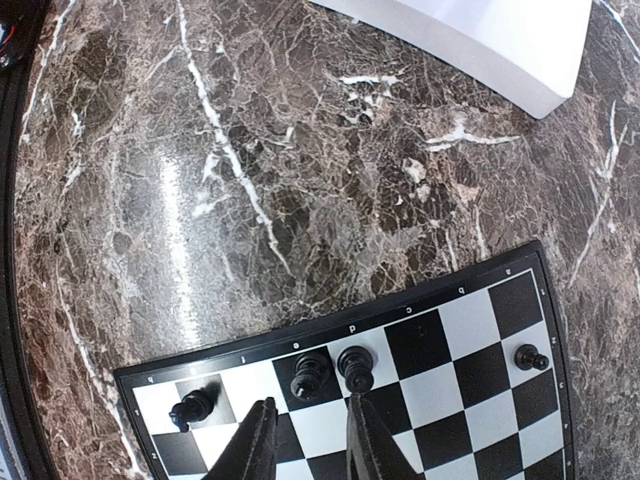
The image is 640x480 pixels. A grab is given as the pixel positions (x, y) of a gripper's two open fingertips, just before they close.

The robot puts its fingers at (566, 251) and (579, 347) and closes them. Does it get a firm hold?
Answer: No

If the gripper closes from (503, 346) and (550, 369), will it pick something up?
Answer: Yes

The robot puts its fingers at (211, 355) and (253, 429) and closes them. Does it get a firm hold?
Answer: No

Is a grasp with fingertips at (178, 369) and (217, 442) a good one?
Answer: Yes

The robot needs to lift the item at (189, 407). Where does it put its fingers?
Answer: [[161, 415], [230, 396]]

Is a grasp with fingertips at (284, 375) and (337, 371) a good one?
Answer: Yes

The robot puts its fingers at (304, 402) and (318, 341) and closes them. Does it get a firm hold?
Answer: Yes

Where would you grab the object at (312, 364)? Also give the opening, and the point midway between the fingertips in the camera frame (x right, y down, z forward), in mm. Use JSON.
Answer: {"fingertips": [[282, 377], [339, 373]], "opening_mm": 30, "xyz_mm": [0, 71, 171]}

